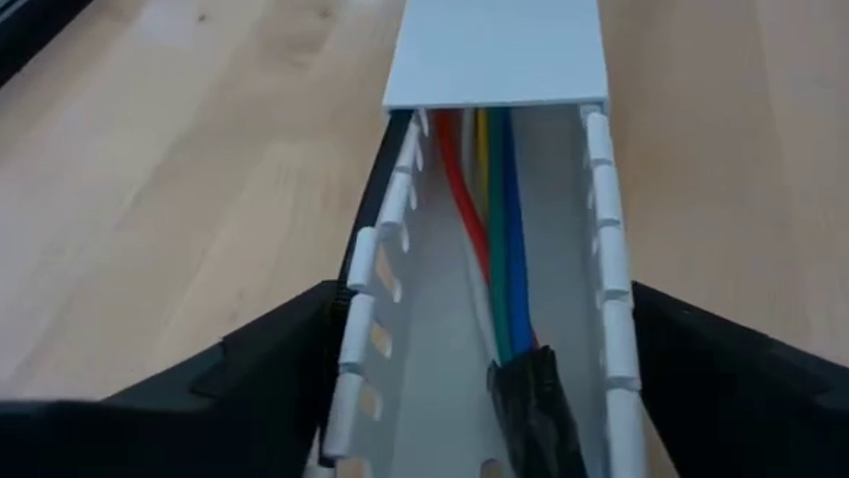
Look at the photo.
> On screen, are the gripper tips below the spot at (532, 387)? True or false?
False.
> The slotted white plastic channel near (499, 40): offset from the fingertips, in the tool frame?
Right 0.2 in, up 2.3 in and forward 1.6 in.
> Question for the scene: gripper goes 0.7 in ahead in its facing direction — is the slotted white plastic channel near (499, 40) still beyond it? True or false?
True.
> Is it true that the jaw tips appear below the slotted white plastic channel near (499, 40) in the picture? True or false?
True.
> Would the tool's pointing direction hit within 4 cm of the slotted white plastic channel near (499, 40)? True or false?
False.
